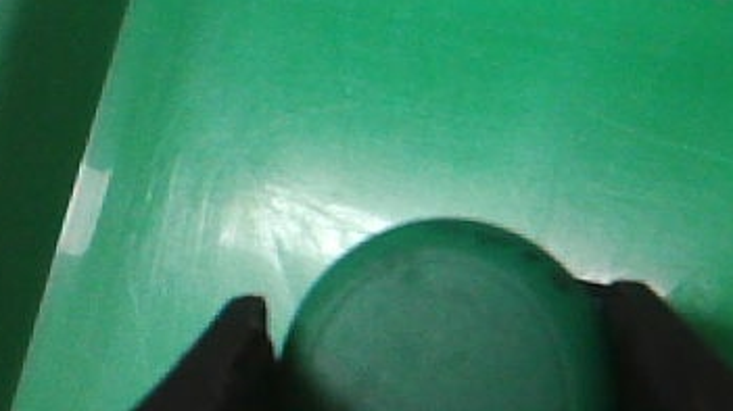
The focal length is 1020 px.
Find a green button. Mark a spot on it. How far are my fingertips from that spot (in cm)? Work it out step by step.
Where the fingertips would meet: at (450, 368), depth: about 11.7 cm
Green button: at (447, 374), depth: about 10.0 cm
Forward = object depth - fingertip depth = 10.0 - 11.7 = -1.7 cm
Right of the fingertips: about 0.0 cm
Down from the fingertips: about -0.4 cm
Straight-line distance = sqrt(forward^2 + right^2 + down^2) = sqrt((-1.7)^2 + 0.0^2 + (-0.4)^2) = 1.7 cm
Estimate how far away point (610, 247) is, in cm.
19.3
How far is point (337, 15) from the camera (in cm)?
21.6
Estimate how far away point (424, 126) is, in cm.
20.7
